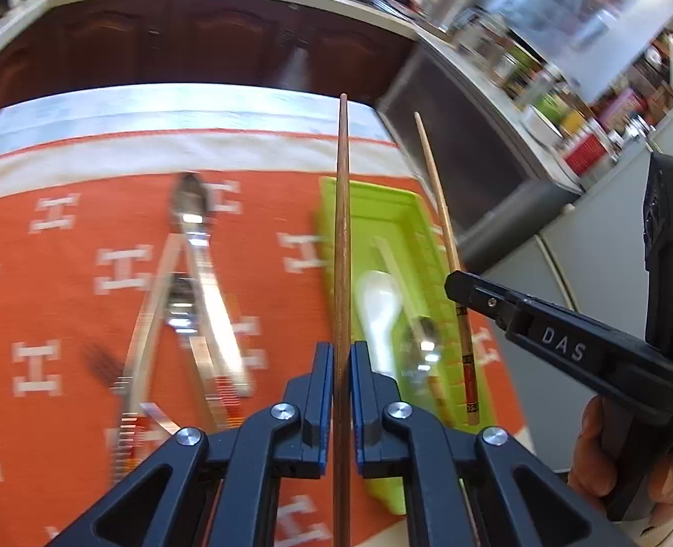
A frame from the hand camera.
How far does the camera sit from the metal spoon at (422, 340)? Report lengths in centimetres. -> 29.2 cm.
Let me check the distance from the metal spoon at (422, 340) to the white ceramic spoon at (376, 302). Report lengths in centimetres. -> 5.9 cm.
What's the as-the-crow-flies distance from pixel (364, 482) to pixel (402, 319)? Report lengths in centimetres. -> 16.3 cm.
Say the depth of the white ceramic spoon at (376, 302). Report lengths in centimetres. -> 29.5 cm.
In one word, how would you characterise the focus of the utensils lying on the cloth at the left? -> Blurry
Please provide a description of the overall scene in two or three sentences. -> A gripper holds a long wooden chopstick upright above a table covered with a patterned orange-red cloth, while part of a second device marked "DAS" is visible at the right with another chopstick. Spoons and other utensils lie on the cloth to the left, and a green tray containing a white spoon and other utensils is on the right. Cabinets and a cluttered counter are visible in the background.
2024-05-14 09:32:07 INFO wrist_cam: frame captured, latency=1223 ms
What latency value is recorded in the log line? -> 1223 ms
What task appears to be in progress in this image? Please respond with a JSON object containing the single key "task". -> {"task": "sorting utensils and chopsticks into a tray"}
